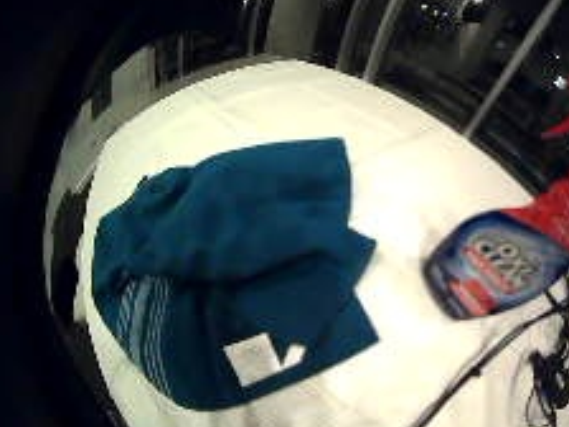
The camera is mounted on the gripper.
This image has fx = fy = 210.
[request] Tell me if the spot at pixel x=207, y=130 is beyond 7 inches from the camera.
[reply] yep
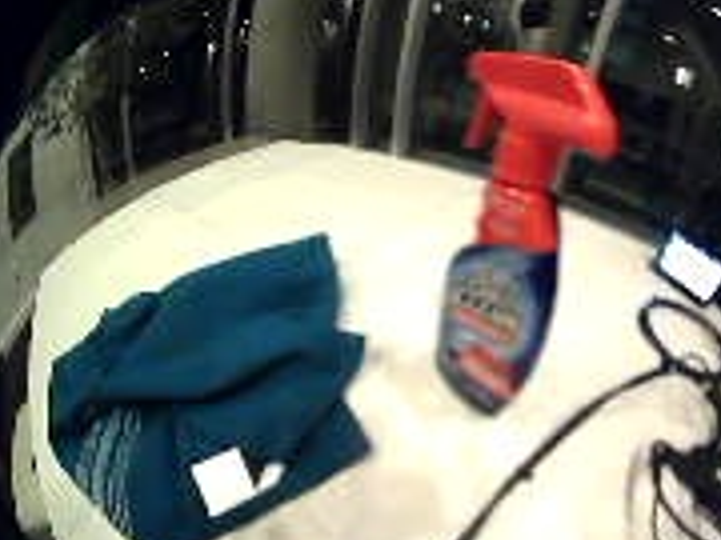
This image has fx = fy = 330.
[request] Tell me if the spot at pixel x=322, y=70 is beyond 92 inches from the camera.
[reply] nope
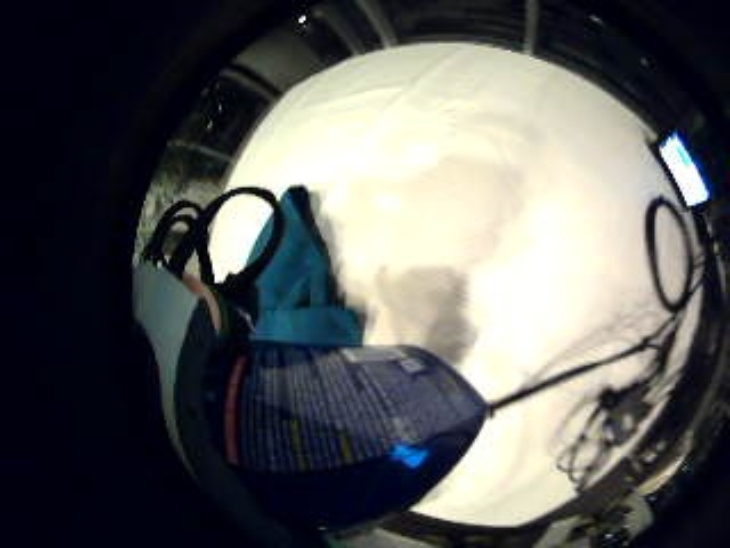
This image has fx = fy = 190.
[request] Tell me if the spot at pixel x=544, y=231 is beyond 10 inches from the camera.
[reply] nope
